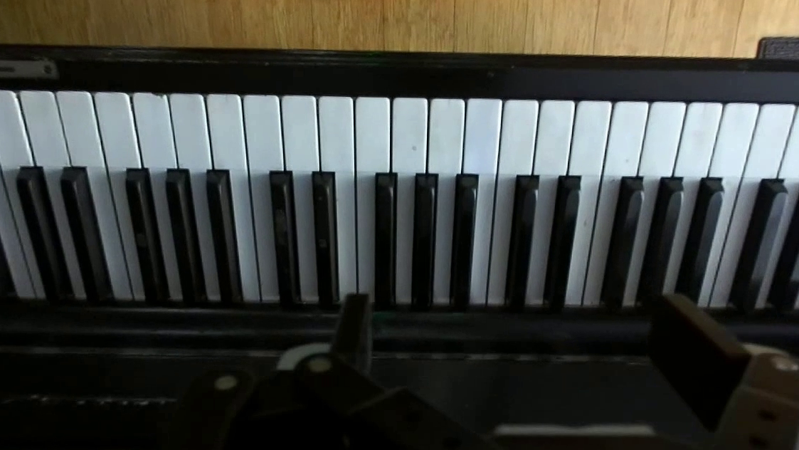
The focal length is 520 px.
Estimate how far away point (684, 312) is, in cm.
14.2
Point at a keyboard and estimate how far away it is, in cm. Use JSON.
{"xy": [181, 176], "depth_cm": 34.4}
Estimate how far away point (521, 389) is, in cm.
32.1
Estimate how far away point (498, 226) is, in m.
0.361
